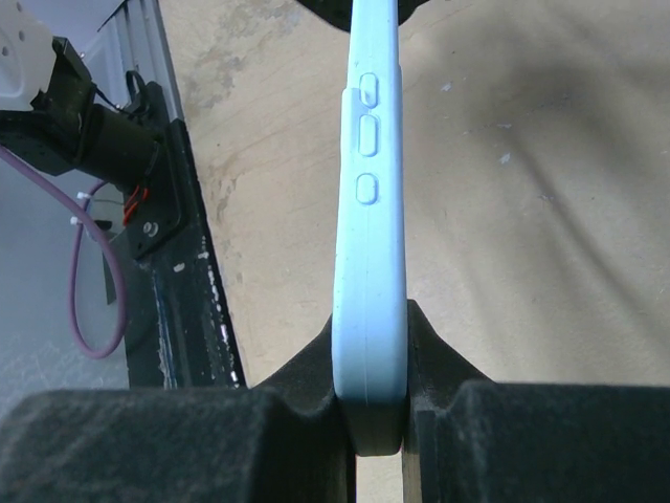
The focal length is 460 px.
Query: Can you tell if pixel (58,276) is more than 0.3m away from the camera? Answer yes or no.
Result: Yes
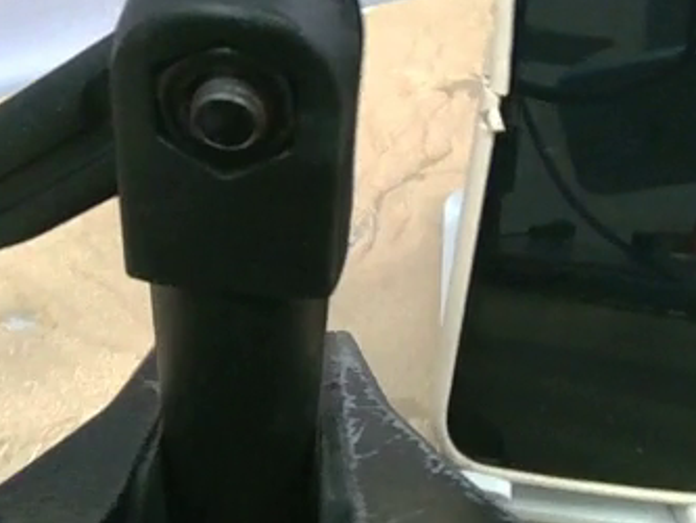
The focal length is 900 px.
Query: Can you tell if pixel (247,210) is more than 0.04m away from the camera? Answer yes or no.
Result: Yes
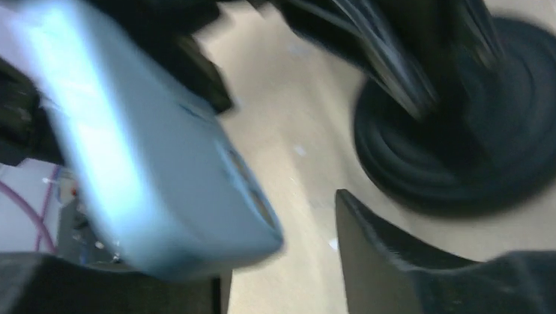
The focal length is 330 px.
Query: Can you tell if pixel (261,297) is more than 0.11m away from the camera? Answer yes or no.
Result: Yes
